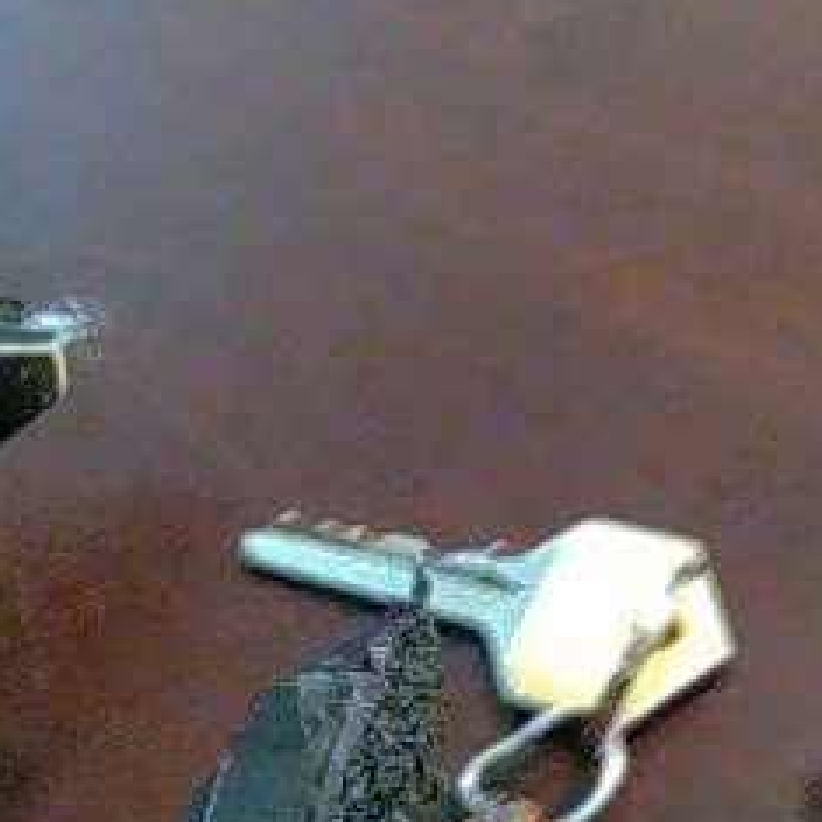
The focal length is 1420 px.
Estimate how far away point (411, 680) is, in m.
0.092
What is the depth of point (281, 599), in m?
0.138
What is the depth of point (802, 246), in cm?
15.7
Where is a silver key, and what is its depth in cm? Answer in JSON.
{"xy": [557, 610], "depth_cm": 13.8}
